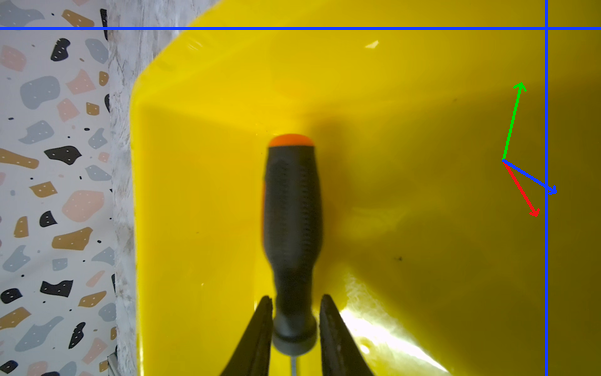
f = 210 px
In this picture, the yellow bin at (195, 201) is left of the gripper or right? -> It's left for the yellow bin at (195, 201).
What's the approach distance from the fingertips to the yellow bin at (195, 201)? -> 3.6cm in the pointing direction.
